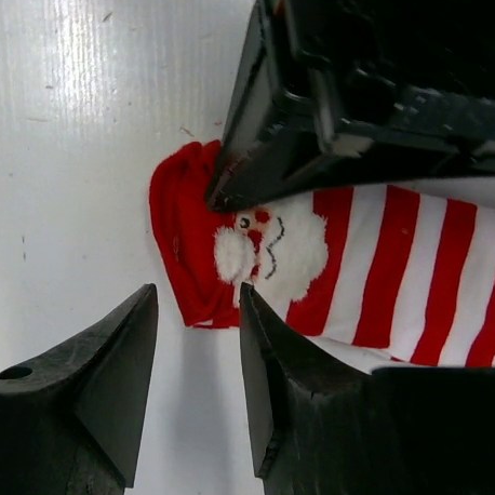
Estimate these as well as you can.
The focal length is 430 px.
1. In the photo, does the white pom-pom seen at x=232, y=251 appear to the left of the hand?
No.
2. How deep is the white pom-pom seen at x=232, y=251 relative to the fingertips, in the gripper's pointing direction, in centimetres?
3.5 cm.
